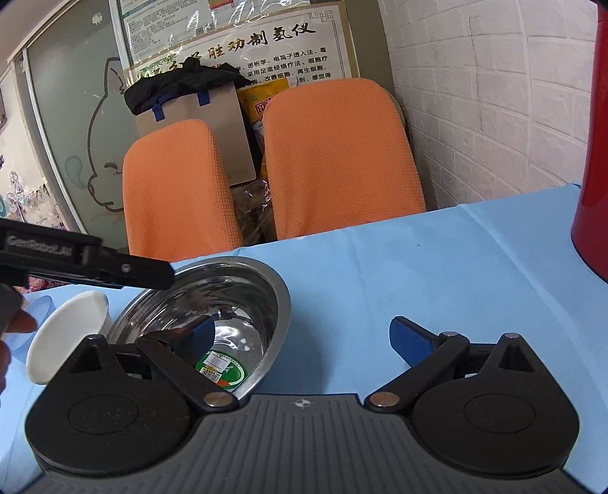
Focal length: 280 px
What distance separates the blue tablecloth near 418,274 from the camera? Answer in inches. Return JSON.

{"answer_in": 8.9}

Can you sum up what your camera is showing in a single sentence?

My black gripper is over a table with a light blue covering, where a shiny metal bowl sits near some smaller bowls, with two orange-backed chairs behind.

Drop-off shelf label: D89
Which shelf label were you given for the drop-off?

The drop-off shelf label is D89.

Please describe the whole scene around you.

I'm looking across a table covered in light blue, with a metal bowl and a white bowl on the left and part of a red object at the right edge. Behind the table are two orange chairs, a cardboard box with something black on top, and a poster with Chinese writing. A white brick-patterned wall is on the right, and a glass panel with a cartoon drawing is on the left.

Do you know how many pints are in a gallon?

There are 8 pints in a gallon.

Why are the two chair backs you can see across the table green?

They aren't green; both chair backs are orange.

Which object, pixel 464,29 or pixel 332,265, has more distance to the camera? Return JSON.

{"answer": "pixel 464,29"}

